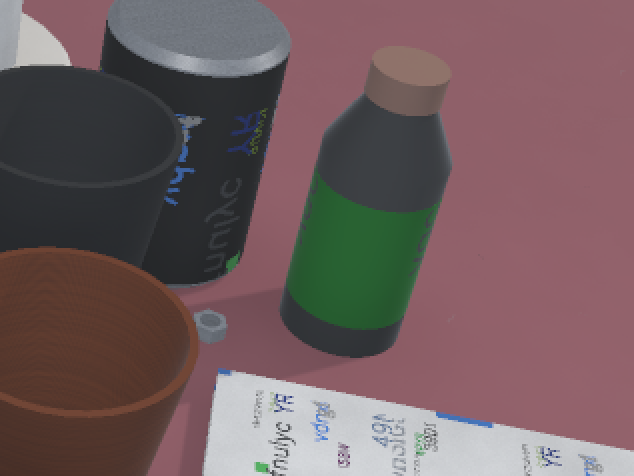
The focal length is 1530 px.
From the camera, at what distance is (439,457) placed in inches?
22.76

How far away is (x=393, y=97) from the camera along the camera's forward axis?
1.890 ft

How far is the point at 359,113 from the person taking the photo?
58.8cm

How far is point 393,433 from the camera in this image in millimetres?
583

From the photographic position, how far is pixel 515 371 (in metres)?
0.648
